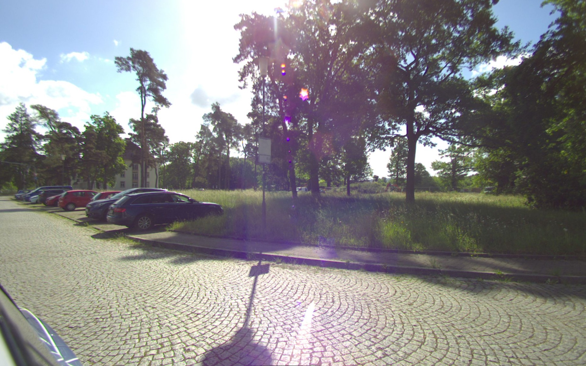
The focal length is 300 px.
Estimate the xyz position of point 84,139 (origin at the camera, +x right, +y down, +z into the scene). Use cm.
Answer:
(-4189, -845, 6246)

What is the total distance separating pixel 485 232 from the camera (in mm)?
7463

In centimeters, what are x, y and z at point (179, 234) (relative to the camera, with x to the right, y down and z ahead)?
(-366, 172, 1025)

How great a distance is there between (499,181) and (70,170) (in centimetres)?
7079

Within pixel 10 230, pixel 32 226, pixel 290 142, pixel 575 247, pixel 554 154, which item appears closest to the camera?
pixel 575 247

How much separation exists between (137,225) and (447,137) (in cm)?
2506

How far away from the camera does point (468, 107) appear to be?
17162 mm

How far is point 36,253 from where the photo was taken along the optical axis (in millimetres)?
7315

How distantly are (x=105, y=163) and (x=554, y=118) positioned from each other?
70.3m

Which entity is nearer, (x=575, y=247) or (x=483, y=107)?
(x=575, y=247)

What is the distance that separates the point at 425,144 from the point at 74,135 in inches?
2479

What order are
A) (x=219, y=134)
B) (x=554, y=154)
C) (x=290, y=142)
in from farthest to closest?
(x=219, y=134)
(x=290, y=142)
(x=554, y=154)

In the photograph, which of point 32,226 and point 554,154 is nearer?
point 32,226

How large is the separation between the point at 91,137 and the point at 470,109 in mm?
63798

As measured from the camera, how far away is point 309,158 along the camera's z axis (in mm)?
36161

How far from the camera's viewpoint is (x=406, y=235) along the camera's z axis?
7.81 meters

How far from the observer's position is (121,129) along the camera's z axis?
240ft

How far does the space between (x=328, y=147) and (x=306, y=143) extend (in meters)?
4.16

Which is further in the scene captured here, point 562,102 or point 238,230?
point 562,102

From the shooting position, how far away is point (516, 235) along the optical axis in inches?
317

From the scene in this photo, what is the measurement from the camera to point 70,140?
5701 cm

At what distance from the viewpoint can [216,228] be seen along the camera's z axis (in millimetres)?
10065

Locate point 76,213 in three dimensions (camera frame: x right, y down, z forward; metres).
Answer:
(-14.48, 2.10, 20.79)
